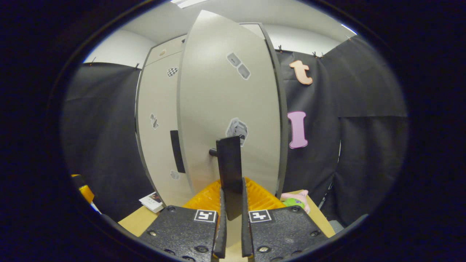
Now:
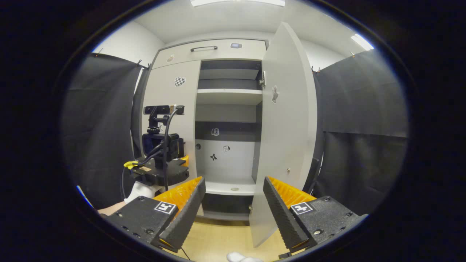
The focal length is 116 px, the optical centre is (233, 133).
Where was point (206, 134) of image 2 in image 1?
hidden
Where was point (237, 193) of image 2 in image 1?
hidden
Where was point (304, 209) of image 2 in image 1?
on the gripper
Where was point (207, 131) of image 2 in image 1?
hidden
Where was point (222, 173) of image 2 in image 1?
hidden
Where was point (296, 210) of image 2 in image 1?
on the gripper
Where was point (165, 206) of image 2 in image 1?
on the gripper
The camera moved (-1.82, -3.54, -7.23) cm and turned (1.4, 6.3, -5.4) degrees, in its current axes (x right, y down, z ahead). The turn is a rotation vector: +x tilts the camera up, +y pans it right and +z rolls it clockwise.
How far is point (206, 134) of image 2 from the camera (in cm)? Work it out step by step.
In image 1: hidden, so can't triangulate
Estimated depth ≈ 73.8 cm
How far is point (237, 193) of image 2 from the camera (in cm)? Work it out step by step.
In image 1: hidden, so can't triangulate
Estimated depth ≈ 42.7 cm
